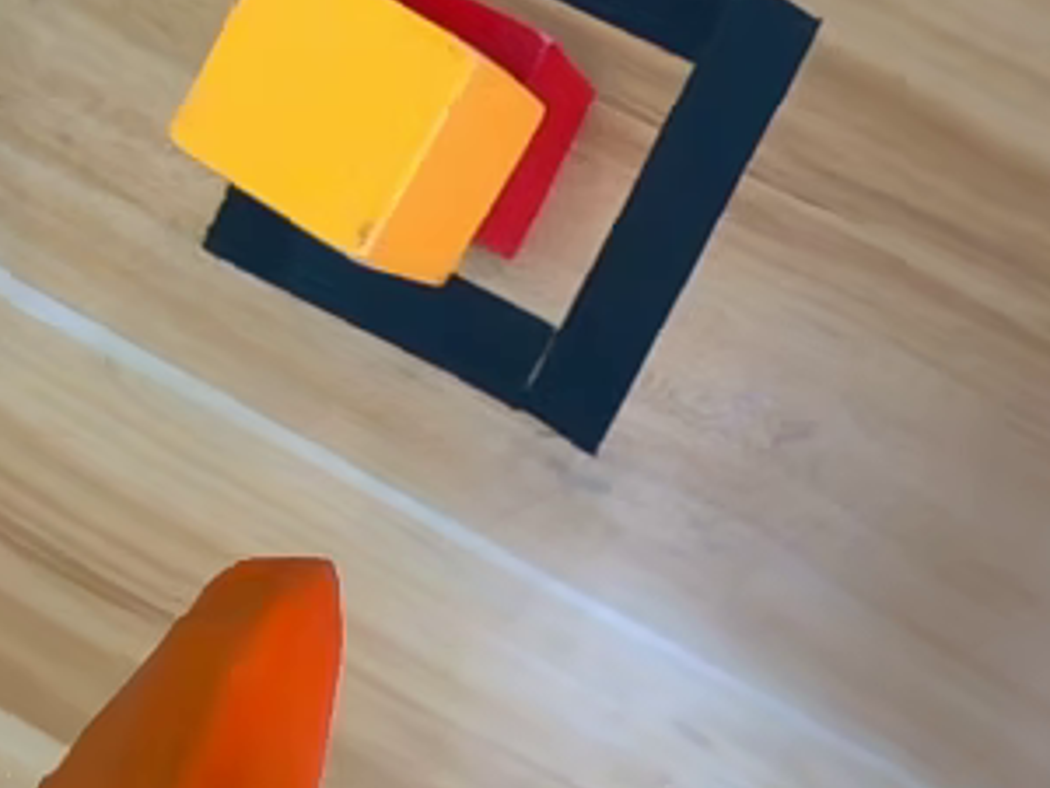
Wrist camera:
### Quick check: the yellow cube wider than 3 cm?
yep

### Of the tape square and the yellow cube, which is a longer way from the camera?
The tape square sits farther back.

